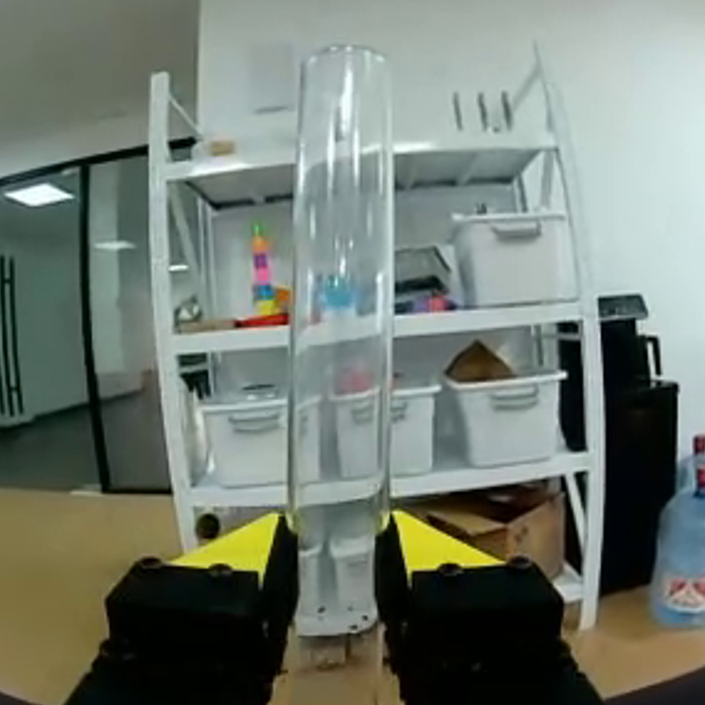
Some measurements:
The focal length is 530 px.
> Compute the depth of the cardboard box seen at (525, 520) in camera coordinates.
About 128.8 cm.
